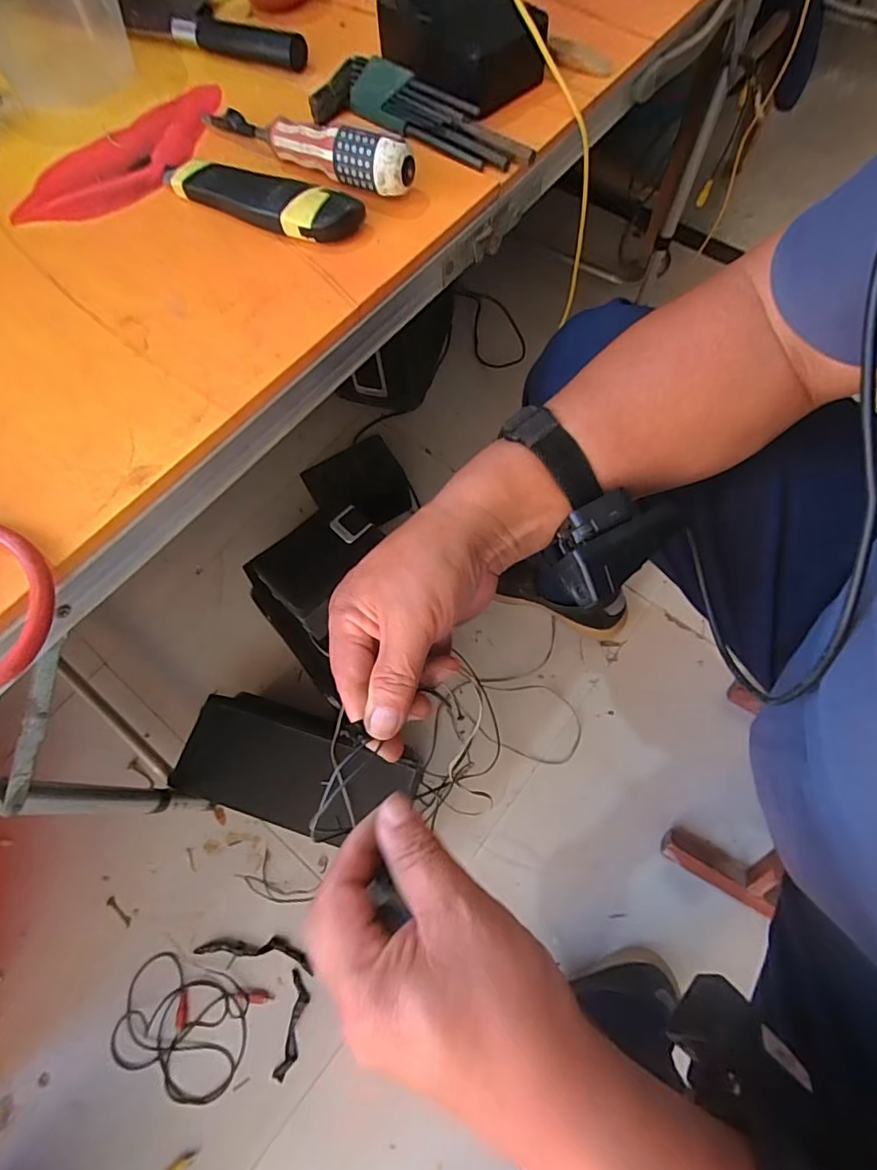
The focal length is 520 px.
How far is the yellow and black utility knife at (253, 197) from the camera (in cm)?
36.1
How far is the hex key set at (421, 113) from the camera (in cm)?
39.2
